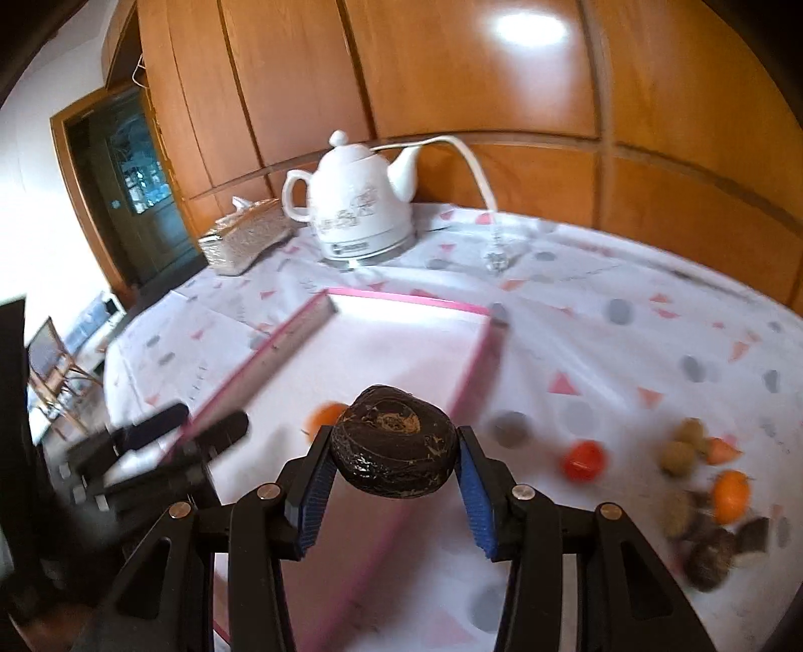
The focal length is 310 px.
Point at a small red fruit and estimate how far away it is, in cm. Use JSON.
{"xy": [583, 463], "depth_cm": 14.9}
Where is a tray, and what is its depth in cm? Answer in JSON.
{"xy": [352, 340], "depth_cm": 29.6}
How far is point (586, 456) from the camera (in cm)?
15.0
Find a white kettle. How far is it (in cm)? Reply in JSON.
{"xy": [358, 211], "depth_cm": 37.2}
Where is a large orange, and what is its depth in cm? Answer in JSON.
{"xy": [327, 413], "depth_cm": 19.1}
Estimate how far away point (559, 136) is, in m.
0.297
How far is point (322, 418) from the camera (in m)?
0.188
